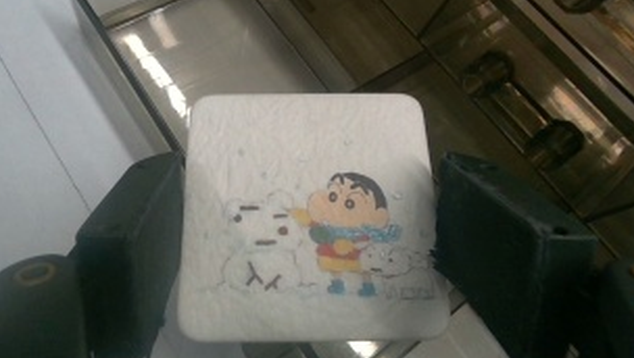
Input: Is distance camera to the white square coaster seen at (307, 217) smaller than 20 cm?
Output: Yes
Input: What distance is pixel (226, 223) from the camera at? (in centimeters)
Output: 8.6
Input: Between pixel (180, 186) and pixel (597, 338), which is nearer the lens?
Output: pixel (597, 338)
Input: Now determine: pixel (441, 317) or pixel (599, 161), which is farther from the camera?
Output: pixel (599, 161)
